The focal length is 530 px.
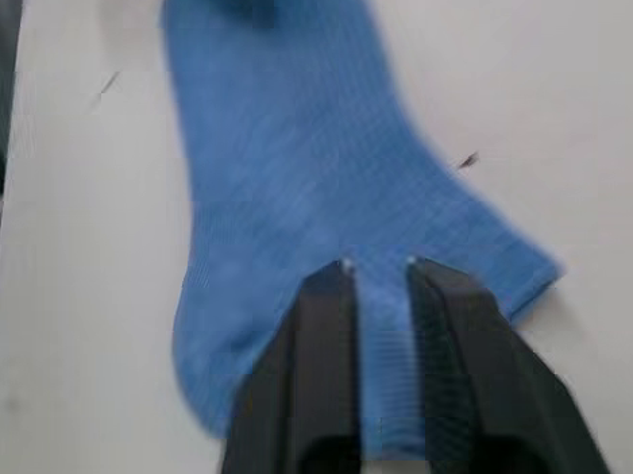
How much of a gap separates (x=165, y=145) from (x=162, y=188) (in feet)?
0.065

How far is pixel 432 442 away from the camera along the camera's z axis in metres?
0.078

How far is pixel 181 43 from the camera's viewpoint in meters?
0.222

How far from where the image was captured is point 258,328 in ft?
0.473

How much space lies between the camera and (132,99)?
21.6 cm

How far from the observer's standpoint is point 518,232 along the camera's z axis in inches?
5.53

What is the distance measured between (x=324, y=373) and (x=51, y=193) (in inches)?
6.75

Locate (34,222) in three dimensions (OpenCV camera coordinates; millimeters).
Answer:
(-103, -5, 195)

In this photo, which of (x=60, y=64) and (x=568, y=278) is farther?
(x=60, y=64)

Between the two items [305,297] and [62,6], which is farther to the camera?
[62,6]

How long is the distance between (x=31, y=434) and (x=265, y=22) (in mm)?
166

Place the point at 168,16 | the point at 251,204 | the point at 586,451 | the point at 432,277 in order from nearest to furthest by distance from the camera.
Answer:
the point at 586,451 → the point at 432,277 → the point at 251,204 → the point at 168,16

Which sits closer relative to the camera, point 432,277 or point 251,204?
point 432,277

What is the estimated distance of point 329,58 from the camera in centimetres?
19.2

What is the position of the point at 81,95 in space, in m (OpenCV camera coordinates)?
(-0.100, -0.060, 0.226)

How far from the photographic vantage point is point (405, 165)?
0.162 meters

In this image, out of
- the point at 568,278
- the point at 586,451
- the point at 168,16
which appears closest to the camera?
the point at 586,451

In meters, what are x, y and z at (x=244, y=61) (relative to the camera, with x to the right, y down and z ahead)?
(-0.028, -0.068, 0.205)

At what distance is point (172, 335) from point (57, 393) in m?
0.038

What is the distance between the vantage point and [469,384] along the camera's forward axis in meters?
0.064

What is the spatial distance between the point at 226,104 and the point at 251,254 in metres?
0.067

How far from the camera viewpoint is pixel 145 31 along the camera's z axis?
0.238 metres

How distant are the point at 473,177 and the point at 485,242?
28mm
